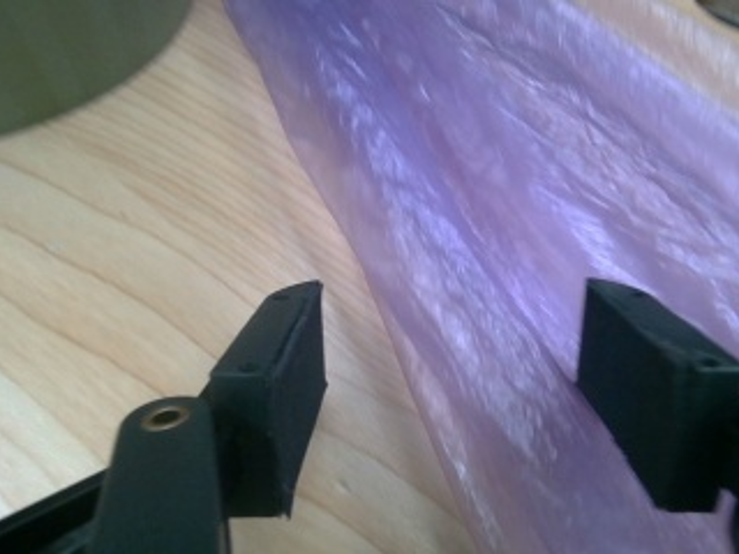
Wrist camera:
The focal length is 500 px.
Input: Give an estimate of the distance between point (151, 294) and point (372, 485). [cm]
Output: 6.8
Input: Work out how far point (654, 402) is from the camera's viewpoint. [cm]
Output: 6.9
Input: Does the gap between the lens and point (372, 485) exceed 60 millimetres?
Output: yes
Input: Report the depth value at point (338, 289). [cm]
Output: 12.7
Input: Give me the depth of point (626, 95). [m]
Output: 0.172
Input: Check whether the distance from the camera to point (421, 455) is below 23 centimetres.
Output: yes
